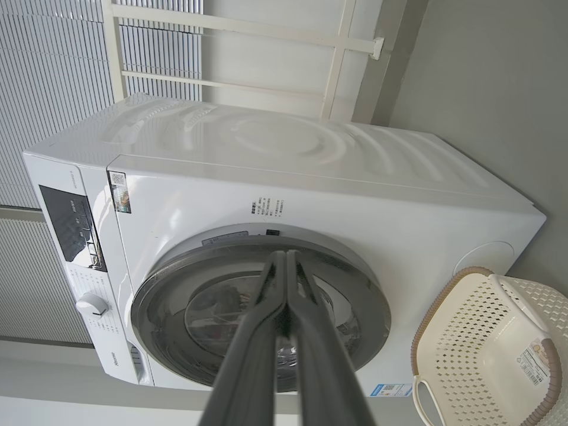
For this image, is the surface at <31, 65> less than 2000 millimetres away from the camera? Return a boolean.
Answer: true
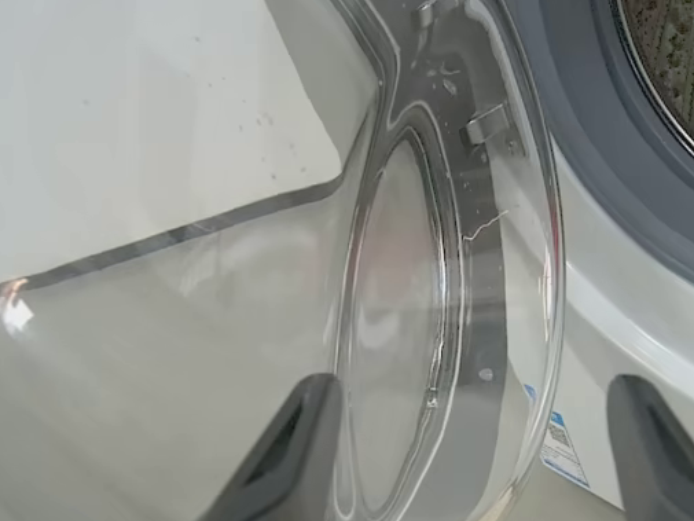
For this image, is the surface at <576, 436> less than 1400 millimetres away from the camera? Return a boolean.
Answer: true
